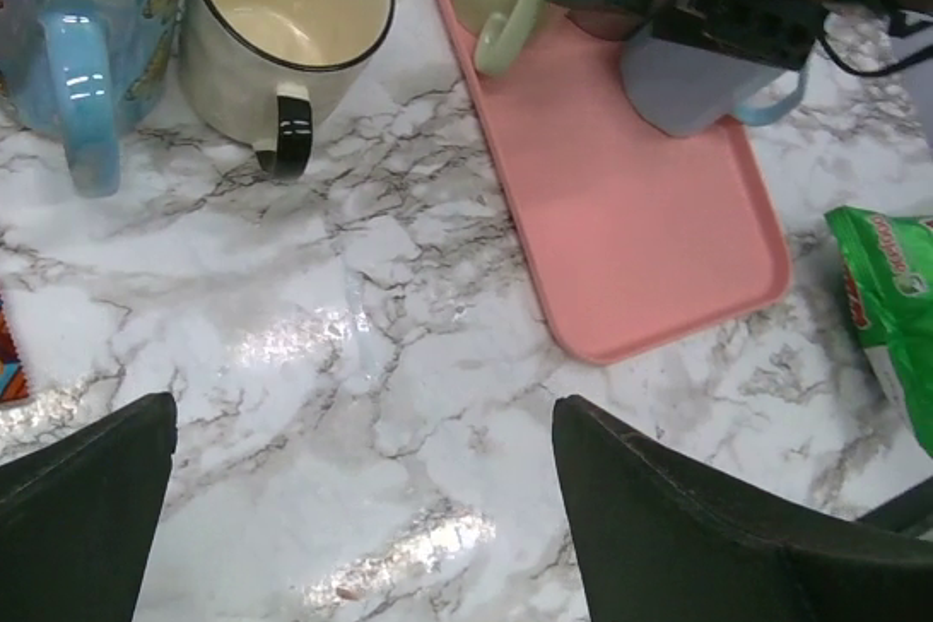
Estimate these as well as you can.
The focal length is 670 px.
If the gripper moves 3 in forward, will its fingertips overshoot the handle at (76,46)? Answer in JSON.

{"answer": false}

Is the tray at (650,233) located left or right of the gripper in the camera view? Answer in JSON.

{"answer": "right"}

To reach where the handle sits, must the mug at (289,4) move closer to the camera or farther from the camera? Answer in JSON.

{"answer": "closer"}

Toward the handle: must the mug shift left or right in the frame? Answer in JSON.

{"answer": "left"}

Look at the tray at (650,233). Is the handle closer to the camera than that, or farther? Answer in JSON.

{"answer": "closer"}

Down or up in the picture: which way must the handle go to end up at the tray at (650,233)? Answer in JSON.

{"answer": "down"}

On screen, is the mug positioned down or up compared with the tray at (650,233)? Answer in JSON.

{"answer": "up"}

